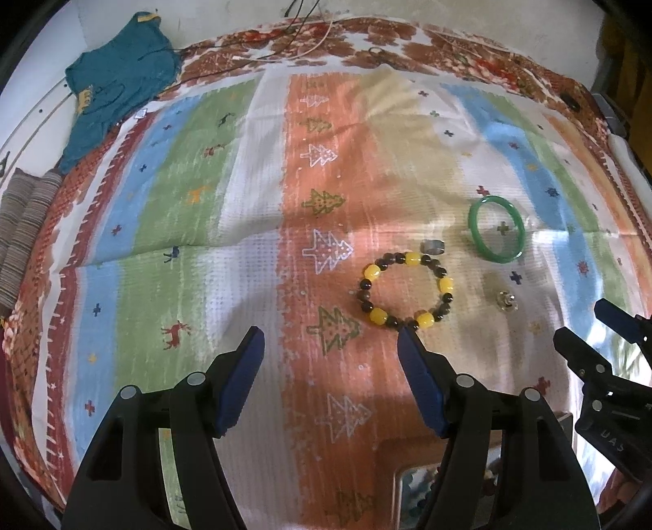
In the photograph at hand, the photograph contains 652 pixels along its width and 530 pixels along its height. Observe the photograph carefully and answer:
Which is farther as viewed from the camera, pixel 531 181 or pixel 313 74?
pixel 313 74

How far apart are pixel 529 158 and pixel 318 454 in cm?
48.2

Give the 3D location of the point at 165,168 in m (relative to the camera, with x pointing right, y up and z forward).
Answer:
(-0.231, 0.141, 0.276)

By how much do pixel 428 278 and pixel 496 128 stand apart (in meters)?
0.346

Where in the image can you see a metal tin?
(408, 489)

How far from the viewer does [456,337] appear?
0.611 ft

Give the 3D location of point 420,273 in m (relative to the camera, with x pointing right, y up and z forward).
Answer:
(0.079, -0.004, 0.211)

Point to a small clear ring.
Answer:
[505,301]

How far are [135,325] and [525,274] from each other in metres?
0.398

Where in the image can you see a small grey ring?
[433,246]

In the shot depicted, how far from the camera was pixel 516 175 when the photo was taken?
0.865 feet

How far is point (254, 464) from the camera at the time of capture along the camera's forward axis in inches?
5.37

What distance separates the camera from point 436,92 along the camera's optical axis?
1.164ft

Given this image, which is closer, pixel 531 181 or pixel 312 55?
pixel 531 181

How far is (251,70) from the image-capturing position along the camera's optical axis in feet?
1.320

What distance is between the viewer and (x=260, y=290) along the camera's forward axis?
0.201m

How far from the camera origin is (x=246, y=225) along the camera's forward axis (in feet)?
0.754

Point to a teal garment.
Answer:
[118, 86]

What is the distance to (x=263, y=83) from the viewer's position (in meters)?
0.362

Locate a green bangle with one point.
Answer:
[496, 228]

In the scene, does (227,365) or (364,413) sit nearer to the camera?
(227,365)

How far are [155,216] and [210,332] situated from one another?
16.6 cm
